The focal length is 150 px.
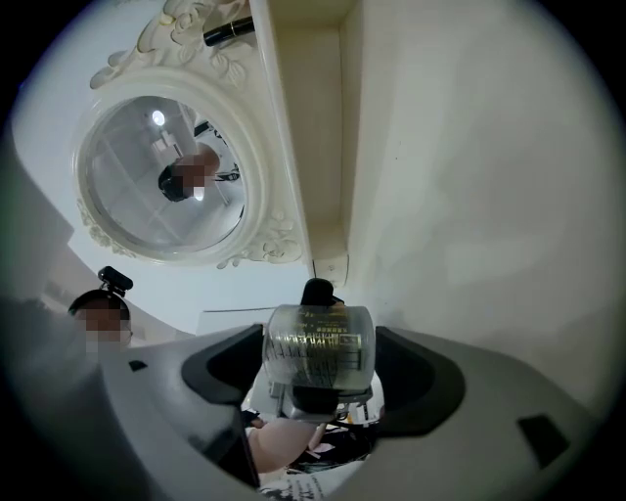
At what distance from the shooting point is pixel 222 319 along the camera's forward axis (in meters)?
1.01

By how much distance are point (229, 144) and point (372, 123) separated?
0.21 metres

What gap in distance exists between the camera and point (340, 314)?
99 mm

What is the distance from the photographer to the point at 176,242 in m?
0.41

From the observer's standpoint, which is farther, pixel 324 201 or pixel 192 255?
pixel 192 255

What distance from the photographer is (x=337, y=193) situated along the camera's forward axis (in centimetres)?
28.6

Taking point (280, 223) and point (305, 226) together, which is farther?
point (280, 223)

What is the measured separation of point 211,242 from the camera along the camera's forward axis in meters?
0.42

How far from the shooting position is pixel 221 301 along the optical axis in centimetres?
80.3

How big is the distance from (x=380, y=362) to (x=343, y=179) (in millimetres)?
266

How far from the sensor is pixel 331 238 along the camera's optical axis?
0.32m

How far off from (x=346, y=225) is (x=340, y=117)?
190 millimetres

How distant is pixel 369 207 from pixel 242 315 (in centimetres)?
119.1

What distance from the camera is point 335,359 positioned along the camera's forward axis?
0.271 ft

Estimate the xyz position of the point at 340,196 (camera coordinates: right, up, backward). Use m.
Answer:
(0.054, 0.115, -0.291)

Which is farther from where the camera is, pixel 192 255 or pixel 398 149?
pixel 192 255

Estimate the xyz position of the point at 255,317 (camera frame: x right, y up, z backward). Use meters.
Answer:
(-0.441, -0.492, -1.016)

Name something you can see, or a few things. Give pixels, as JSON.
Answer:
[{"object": "small clear bottle", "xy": [318, 352]}]
